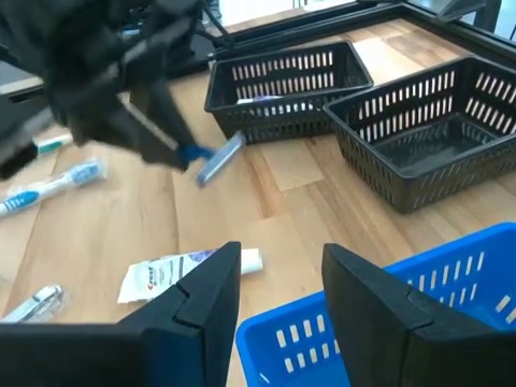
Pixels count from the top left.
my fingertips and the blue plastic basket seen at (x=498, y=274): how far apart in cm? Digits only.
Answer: 14.1
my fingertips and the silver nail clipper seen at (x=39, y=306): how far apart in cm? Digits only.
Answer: 22.7
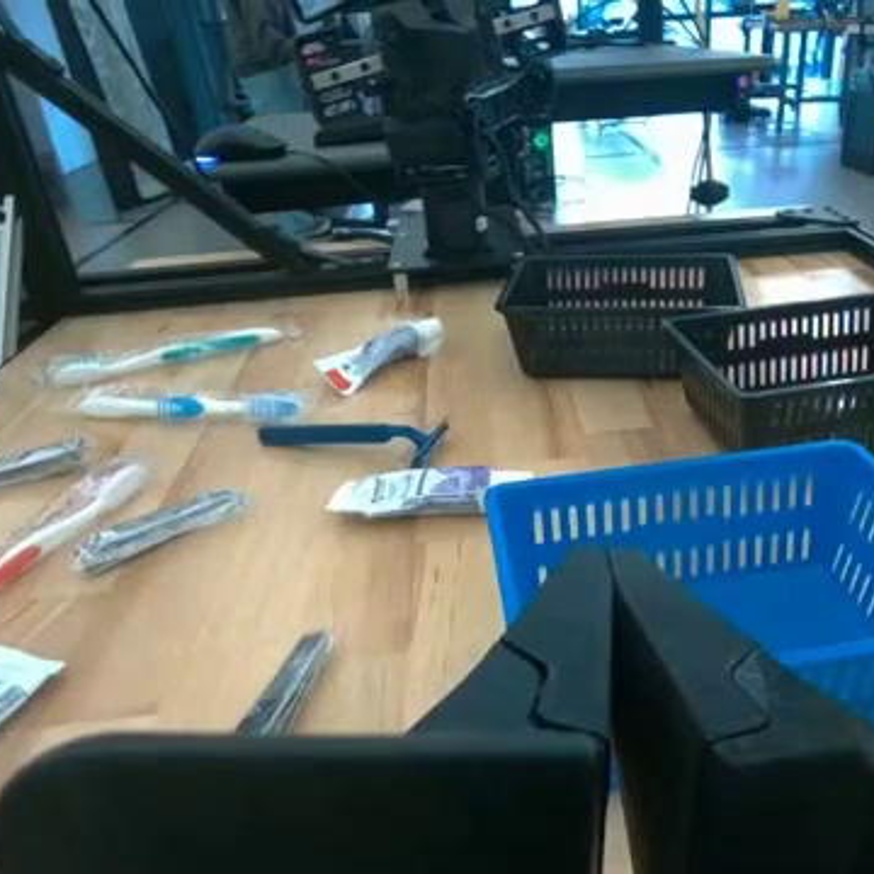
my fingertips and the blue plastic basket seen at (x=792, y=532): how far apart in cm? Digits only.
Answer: 23.8
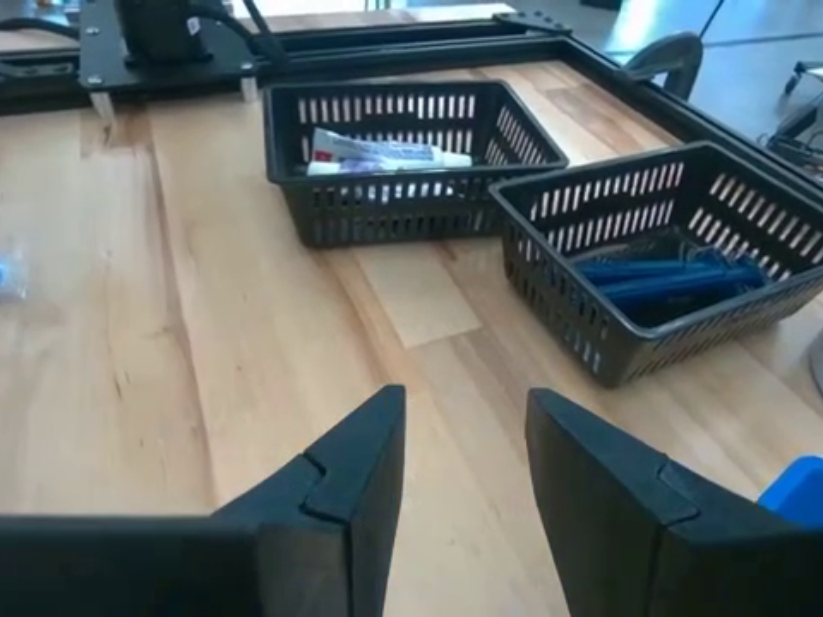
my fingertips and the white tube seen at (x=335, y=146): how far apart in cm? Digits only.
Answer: 26.7
